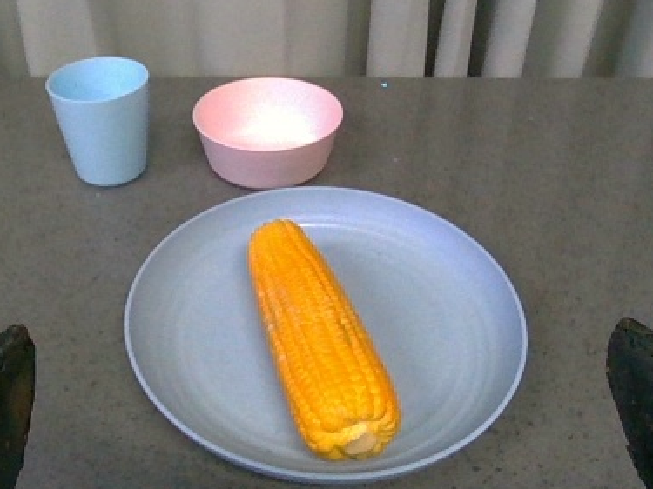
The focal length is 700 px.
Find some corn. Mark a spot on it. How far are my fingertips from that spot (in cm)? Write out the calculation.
Where the fingertips would meet: pixel (316, 341), depth ≈ 10.0 cm
Corn: pixel (317, 334), depth ≈ 35.9 cm
Ahead = object depth - fingertip depth = 35.9 - 10.0 = 25.9 cm
Right of the fingertips ≈ 2.1 cm
Down from the fingertips ≈ 5.5 cm
Straight-line distance = sqrt(ahead^2 + right^2 + down^2) = sqrt(25.9^2 + 2.1^2 + 5.5^2) = 26.6 cm
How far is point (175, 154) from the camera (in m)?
0.601
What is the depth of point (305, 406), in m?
0.336
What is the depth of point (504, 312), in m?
0.398
